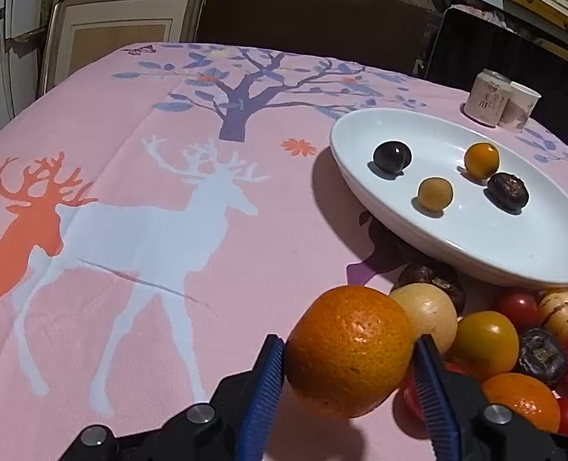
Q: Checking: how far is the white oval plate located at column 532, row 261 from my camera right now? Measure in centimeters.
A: 24.2 cm.
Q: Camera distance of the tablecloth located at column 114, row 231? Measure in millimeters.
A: 208 mm.
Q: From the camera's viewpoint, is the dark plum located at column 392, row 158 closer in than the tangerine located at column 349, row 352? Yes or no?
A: No.
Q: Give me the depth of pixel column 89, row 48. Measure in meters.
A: 1.140 m.
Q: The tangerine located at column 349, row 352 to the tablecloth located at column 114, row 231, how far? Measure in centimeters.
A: 16.9 cm.
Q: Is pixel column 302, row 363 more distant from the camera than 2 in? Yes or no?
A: Yes.
